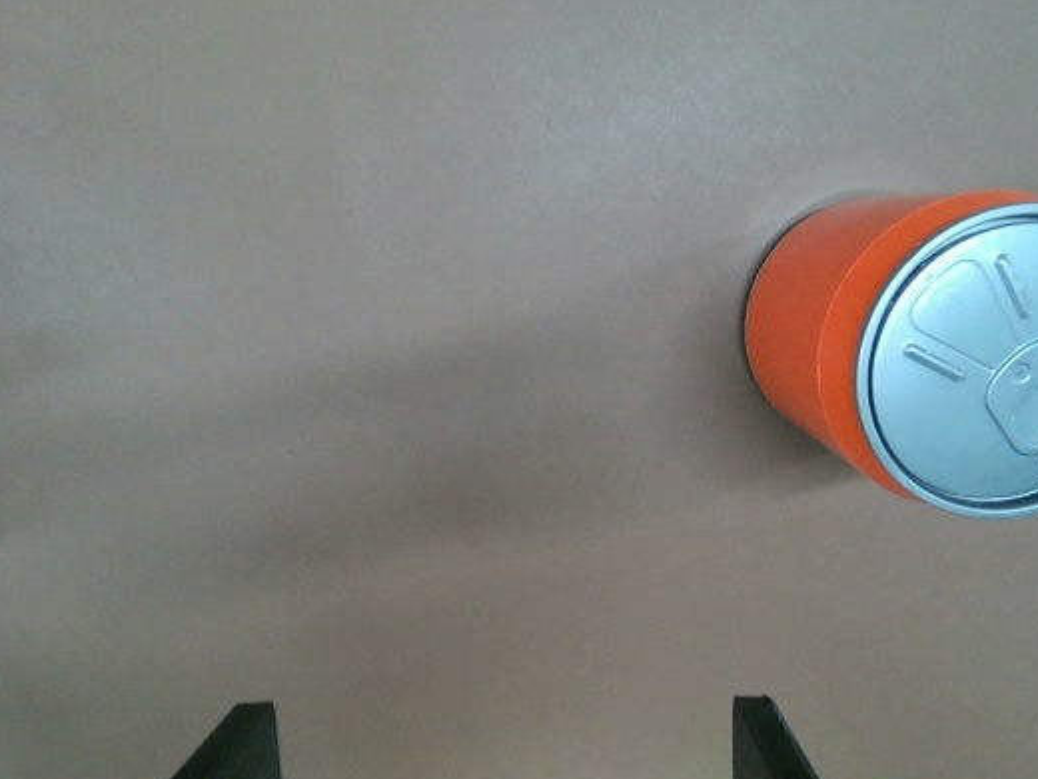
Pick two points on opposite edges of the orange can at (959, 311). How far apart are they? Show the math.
True span: about 16.9 cm
Edge pixels: (959, 194), (959, 512)
Apparent span = 512 - 194 = 318 px
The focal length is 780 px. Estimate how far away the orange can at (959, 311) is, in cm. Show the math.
Depth = focal length * true span / apparent span = 780 * 16.9 / 318 = 41.5 cm
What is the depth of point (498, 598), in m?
0.652
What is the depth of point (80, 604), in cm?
64.7
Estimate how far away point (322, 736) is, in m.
0.683
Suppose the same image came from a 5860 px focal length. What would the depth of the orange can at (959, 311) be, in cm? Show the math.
Depth = focal length * true span / apparent span = 5860 * 16.9 / 318 = 311.4 cm
